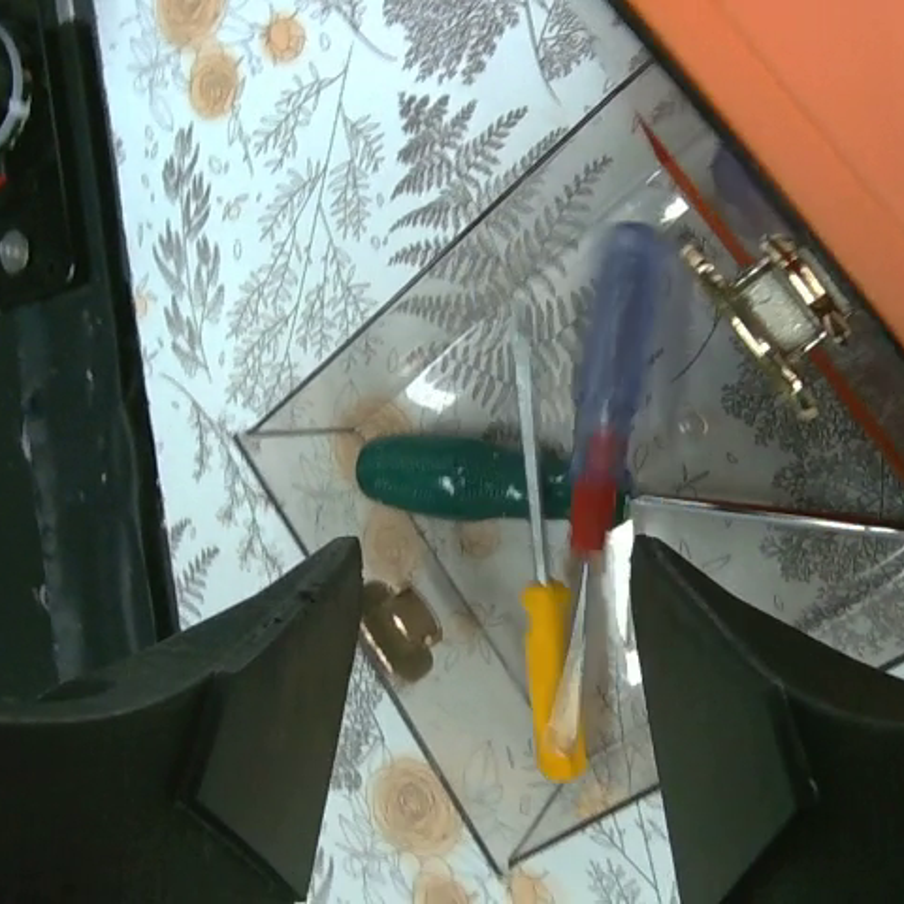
What's the left-right separation from the fingertips to the green-handled screwdriver near (456, 475) in centimetres?
left: 1.5

